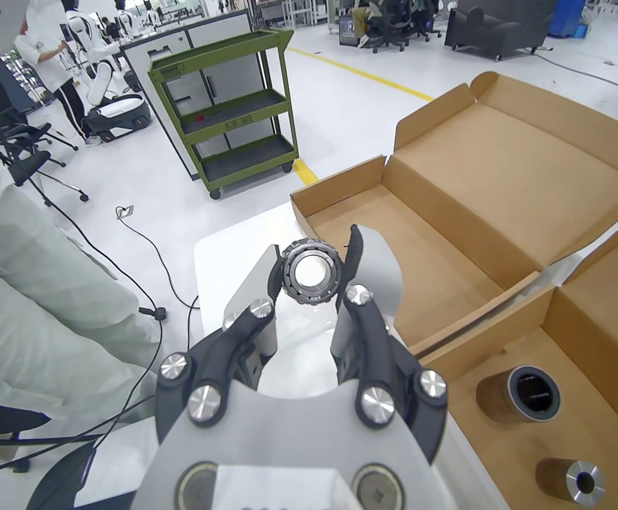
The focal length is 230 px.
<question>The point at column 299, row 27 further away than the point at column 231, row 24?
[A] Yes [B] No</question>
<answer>[A]</answer>
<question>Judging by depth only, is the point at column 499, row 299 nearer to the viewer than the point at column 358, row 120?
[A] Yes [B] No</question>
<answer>[A]</answer>
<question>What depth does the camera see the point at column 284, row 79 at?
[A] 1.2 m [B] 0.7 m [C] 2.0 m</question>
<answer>[A]</answer>
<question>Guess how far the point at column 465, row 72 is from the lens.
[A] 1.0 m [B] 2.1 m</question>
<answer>[B]</answer>
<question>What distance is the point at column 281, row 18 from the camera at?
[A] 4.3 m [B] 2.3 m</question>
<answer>[A]</answer>
